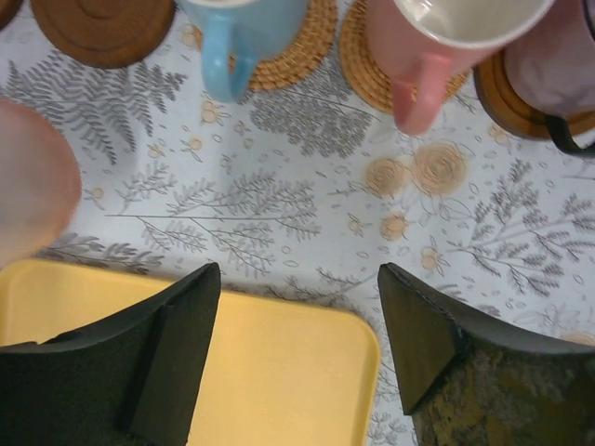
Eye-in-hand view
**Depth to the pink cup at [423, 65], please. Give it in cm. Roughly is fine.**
Close to 18 cm.

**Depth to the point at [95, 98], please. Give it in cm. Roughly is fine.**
Close to 28 cm.

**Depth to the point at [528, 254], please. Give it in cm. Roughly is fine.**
Close to 27 cm.

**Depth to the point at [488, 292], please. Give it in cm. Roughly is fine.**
Close to 28 cm.

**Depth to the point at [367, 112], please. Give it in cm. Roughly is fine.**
Close to 27 cm.

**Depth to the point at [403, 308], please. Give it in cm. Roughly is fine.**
Close to 12 cm.

